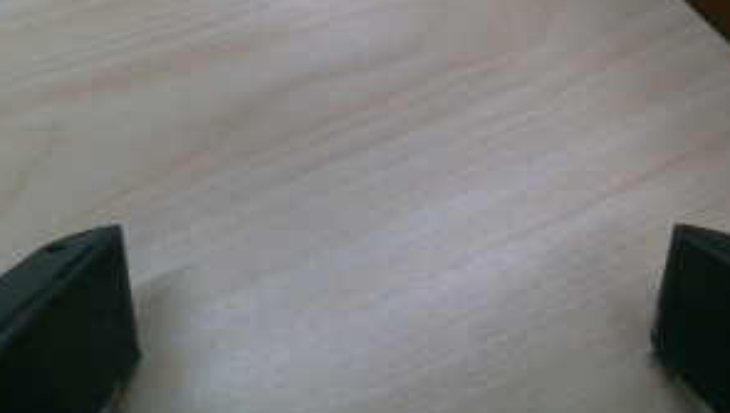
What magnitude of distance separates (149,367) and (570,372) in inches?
3.09

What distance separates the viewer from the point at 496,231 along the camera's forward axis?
0.113 m

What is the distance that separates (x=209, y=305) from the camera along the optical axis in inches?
4.09

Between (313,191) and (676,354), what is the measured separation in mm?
72

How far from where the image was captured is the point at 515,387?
0.100 metres

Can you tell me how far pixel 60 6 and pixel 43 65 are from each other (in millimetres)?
19

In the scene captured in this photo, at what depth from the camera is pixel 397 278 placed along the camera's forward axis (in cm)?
10.8

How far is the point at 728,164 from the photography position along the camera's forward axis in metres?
0.121

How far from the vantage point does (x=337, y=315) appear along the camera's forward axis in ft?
0.341

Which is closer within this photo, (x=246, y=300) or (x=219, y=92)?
(x=246, y=300)

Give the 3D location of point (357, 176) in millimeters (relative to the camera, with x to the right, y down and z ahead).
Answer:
(-2, -6, 117)

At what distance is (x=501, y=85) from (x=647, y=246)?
0.048 meters

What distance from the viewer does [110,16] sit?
0.441 feet

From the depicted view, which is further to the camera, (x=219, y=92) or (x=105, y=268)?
(x=219, y=92)

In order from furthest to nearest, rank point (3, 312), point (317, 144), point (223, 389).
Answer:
point (317, 144)
point (223, 389)
point (3, 312)

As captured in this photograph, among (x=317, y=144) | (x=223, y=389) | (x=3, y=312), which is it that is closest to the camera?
(x=3, y=312)

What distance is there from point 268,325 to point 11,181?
0.217ft

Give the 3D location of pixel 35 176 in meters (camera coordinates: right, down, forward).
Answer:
(-0.072, -0.006, 0.114)

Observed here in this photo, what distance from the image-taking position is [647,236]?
113mm

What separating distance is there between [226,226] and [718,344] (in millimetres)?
87

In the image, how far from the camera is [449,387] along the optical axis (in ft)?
0.325

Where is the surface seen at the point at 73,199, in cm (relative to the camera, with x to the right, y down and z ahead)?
(-6.3, -0.2, 11.2)

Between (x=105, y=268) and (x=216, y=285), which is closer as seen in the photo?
(x=105, y=268)
